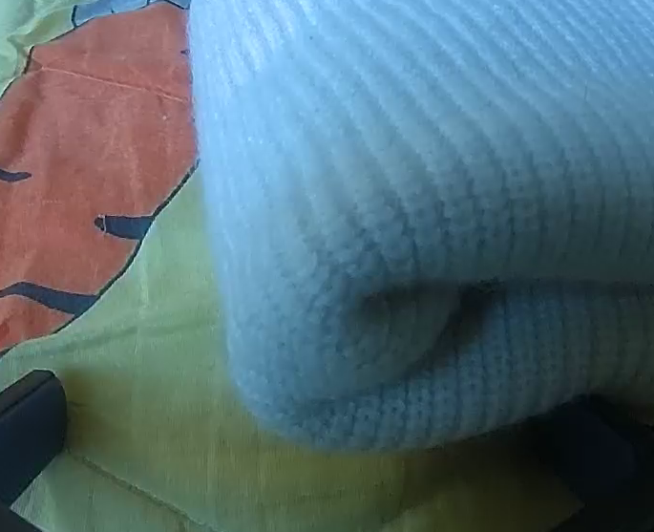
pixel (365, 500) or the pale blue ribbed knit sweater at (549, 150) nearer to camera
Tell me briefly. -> The pale blue ribbed knit sweater at (549, 150) sits closer.
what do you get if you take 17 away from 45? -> 45 minus 17 is 28.
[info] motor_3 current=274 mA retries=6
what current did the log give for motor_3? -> the log gave 274 mA for motor_3.
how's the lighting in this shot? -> it's fairly dim and uneven, with the lower right in shadow.
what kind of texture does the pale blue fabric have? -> ribbed knit
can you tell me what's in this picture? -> a folded light blue knit item sits on a yellow-green and orange printed cloth, with dark gripper fingers poking in at the bottom corners.
